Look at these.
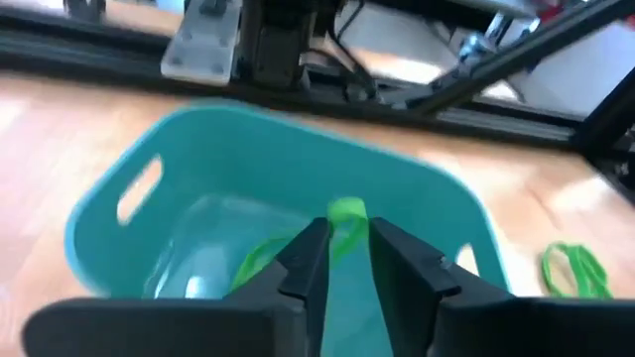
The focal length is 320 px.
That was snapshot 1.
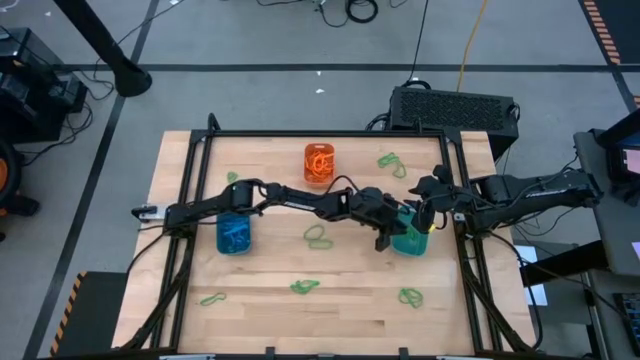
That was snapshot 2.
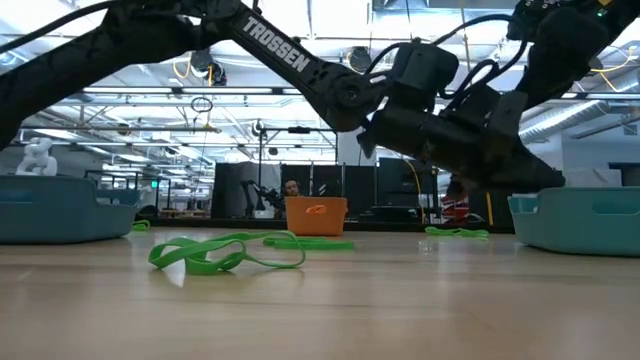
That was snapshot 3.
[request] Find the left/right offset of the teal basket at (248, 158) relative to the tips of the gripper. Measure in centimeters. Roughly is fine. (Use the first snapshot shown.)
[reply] left: 5
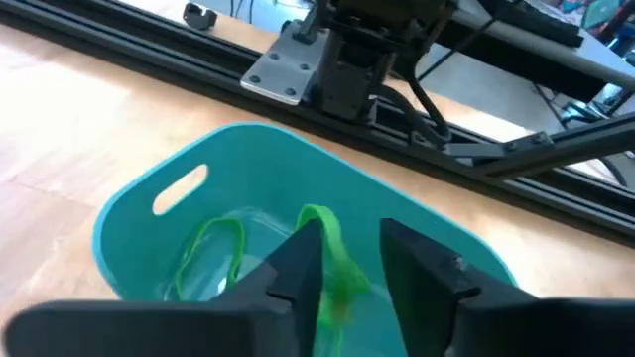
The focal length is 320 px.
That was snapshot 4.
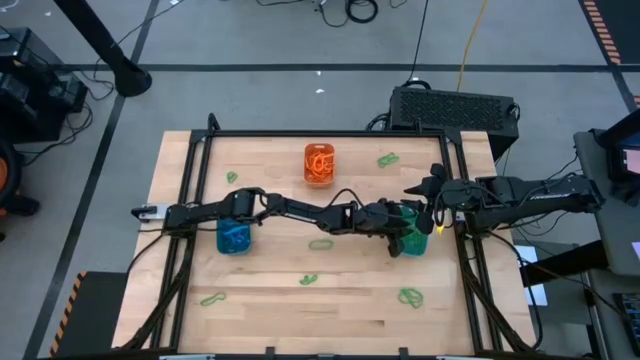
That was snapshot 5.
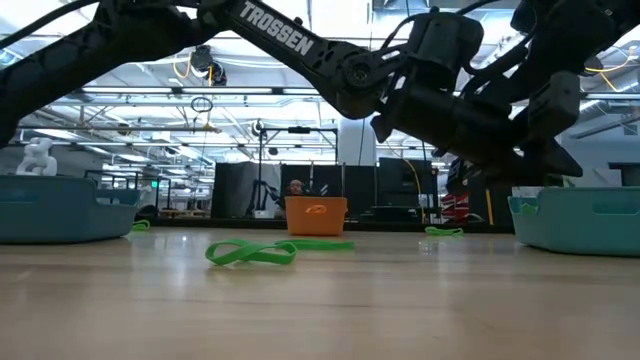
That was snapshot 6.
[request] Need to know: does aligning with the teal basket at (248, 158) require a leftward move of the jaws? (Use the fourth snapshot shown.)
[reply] Yes
